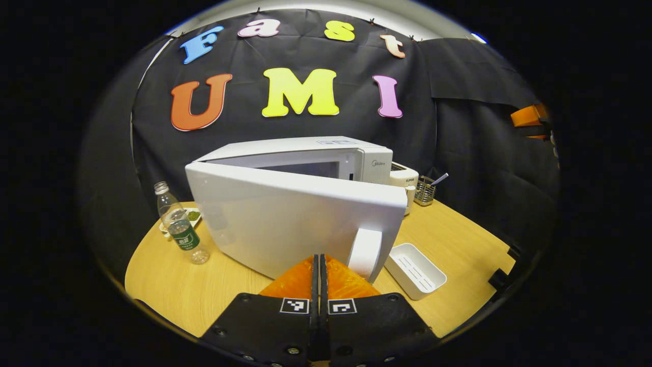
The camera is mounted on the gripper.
- Distance of the spot at [225, 96] from the lens, in cm? Round it.
- Roughly 49 cm.
- What's the length of the vector from the spot at [235, 191] to the microwave oven seen at [326, 160], in cm? Round it.
- Approximately 19 cm.
- camera to the white tray seen at [415, 270] distance pls
Use cm. Round it.
- About 26 cm from the camera.
